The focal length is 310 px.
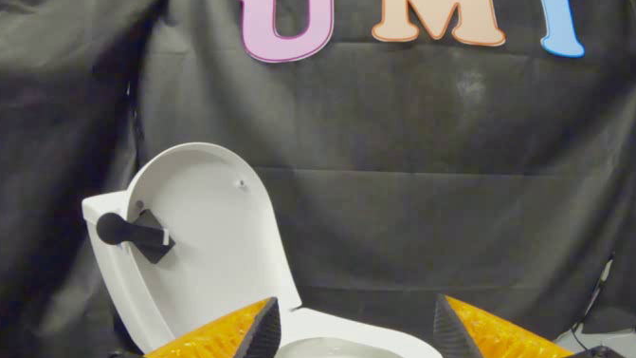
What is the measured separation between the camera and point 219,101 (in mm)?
832

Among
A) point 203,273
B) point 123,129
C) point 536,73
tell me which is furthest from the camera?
point 123,129

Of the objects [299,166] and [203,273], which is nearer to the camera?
[203,273]

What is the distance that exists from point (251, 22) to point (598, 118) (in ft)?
3.43

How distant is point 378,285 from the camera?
2.529ft

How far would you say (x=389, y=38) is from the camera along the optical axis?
0.67 meters

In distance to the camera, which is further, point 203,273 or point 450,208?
point 450,208

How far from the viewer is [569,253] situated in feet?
2.09

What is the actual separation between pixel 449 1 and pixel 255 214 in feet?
2.42

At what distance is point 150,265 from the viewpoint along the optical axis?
1.296 ft

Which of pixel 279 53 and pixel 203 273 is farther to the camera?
pixel 279 53

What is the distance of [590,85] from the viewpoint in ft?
1.90

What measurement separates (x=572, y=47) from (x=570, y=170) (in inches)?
15.93

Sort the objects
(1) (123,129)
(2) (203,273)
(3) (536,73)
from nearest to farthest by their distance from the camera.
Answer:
1. (2) (203,273)
2. (3) (536,73)
3. (1) (123,129)

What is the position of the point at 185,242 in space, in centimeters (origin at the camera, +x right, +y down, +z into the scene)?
(-22.1, 11.6, 47.0)

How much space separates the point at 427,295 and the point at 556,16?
0.98 metres

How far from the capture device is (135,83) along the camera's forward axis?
32.94 inches

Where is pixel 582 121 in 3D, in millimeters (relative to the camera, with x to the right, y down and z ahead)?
(715, -192, 611)

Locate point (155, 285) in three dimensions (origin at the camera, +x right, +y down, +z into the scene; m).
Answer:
(-0.248, 0.176, 0.394)

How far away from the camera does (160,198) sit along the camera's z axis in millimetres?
439

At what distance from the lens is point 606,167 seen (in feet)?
1.98

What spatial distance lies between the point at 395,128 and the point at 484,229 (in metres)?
0.38

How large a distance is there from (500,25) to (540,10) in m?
0.16
